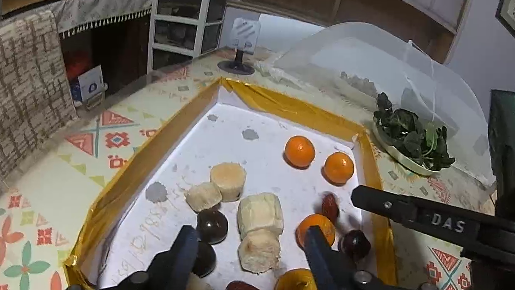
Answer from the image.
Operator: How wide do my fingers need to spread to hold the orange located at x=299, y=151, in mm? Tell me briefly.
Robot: I'd say 36 mm.
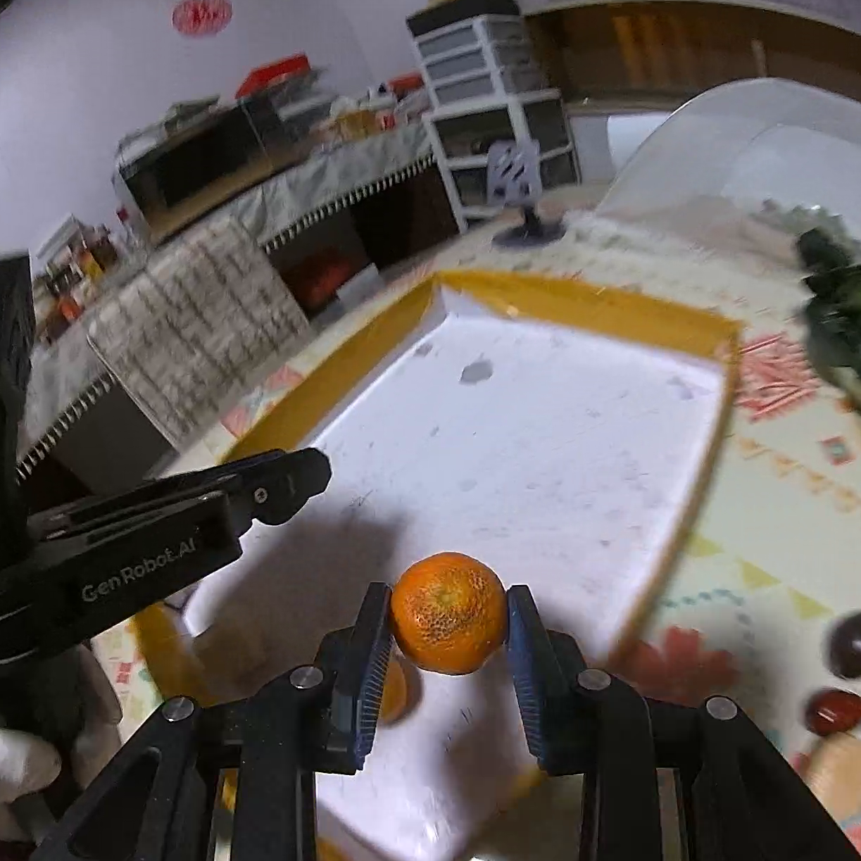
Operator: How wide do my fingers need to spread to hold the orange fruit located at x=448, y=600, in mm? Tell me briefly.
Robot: I'd say 30 mm.
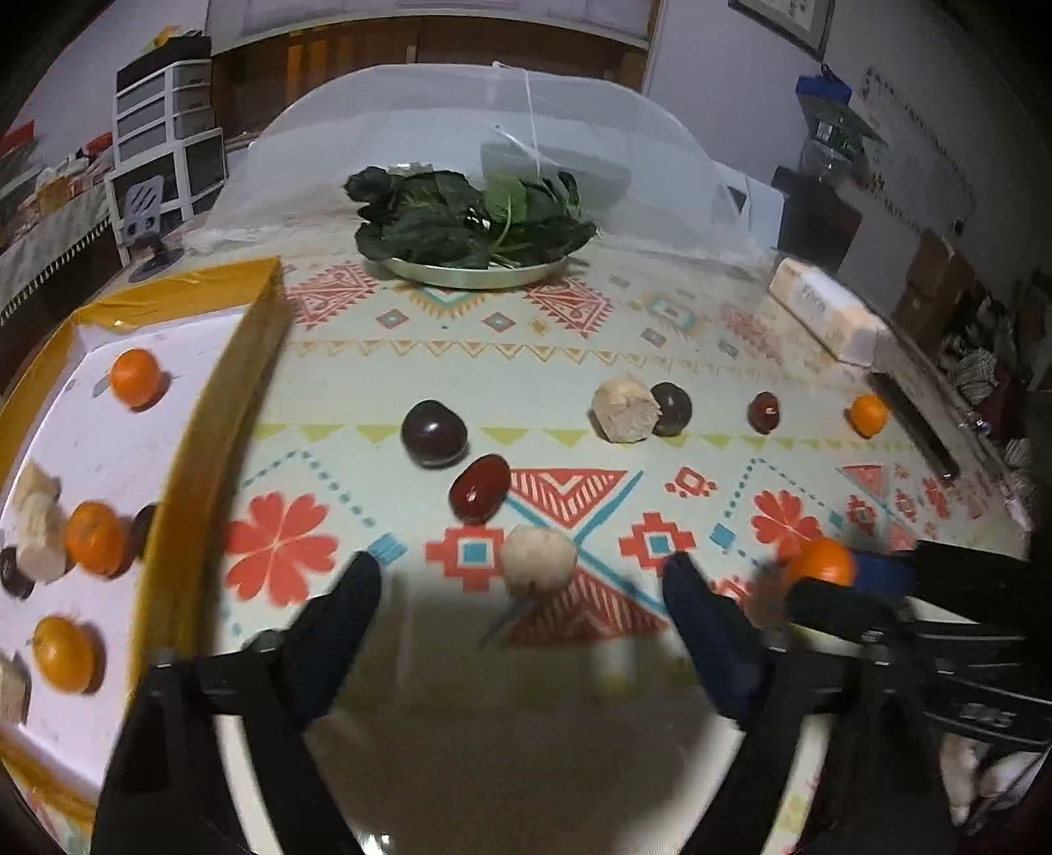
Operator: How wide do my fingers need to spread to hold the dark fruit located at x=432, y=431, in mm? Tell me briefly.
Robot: I'd say 29 mm.
